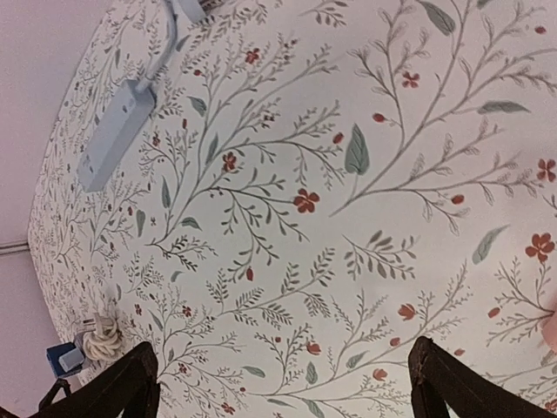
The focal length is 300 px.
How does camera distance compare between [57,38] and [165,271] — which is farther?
[57,38]

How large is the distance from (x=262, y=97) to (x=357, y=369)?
0.726 ft

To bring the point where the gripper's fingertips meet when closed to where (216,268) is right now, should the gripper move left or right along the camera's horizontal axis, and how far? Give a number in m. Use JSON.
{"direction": "left", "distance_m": 0.058}

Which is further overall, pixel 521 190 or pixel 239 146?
pixel 239 146

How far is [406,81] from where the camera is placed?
0.542 ft

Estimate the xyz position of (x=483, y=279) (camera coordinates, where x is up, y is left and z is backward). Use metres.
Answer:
(-0.044, -0.126, -0.150)

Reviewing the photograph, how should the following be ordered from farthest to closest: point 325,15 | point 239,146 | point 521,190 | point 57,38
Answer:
point 57,38, point 239,146, point 325,15, point 521,190

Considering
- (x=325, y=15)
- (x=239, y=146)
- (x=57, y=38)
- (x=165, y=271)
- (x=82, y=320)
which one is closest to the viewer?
(x=325, y=15)

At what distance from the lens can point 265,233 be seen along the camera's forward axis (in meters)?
0.23

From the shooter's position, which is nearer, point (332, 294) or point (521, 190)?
point (521, 190)

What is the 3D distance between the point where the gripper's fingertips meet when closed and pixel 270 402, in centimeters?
20.3

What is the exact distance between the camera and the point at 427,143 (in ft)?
0.54

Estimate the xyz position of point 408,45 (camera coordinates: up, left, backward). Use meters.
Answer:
(0.105, -0.084, -0.160)

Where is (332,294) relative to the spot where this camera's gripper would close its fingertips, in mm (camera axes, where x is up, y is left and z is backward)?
(-10, -36, -111)

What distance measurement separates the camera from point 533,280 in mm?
133

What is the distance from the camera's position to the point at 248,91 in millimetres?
226

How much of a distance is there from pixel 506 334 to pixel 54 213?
0.72 m

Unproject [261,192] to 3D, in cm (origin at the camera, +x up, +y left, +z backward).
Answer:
(1.2, 1.4, -22.7)

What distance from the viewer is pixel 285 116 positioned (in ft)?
0.69

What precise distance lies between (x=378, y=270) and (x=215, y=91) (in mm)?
196

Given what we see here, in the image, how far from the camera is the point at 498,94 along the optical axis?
0.14 metres

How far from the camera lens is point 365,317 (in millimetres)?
192

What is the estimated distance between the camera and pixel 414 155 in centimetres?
16.8

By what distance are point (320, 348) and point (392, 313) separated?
66 mm

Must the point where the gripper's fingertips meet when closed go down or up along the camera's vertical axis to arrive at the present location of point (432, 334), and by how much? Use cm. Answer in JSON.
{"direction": "down", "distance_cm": 3.3}

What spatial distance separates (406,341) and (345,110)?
164 millimetres

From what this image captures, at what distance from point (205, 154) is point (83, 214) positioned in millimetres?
296
